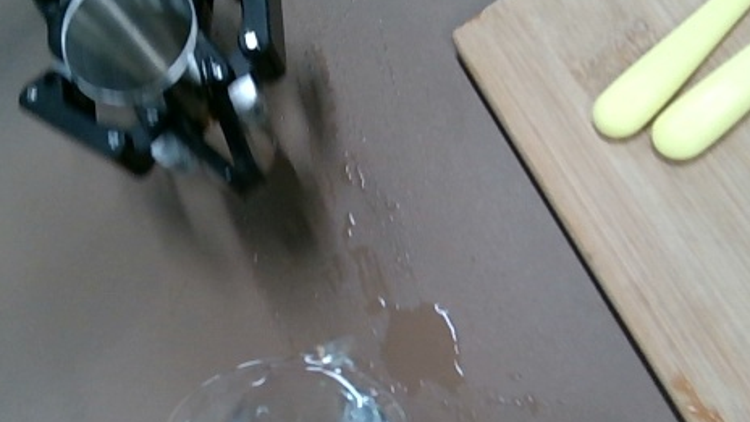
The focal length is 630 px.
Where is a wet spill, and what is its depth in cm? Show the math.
Pixel: (422, 348)
Edge pixels: (414, 307), (424, 382)
Size in the image = sqrt((424 - 414)**2 + (382 - 307)**2) = 76 px
Actual size ~ 3.6 cm
Depth = focal length * actual size / size in the image = 630 * 3.6 / 76 = 29.8 cm
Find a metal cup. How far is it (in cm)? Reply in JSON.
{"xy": [126, 23], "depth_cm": 22.6}
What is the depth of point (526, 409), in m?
0.28
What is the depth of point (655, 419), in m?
0.26
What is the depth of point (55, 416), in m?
0.38
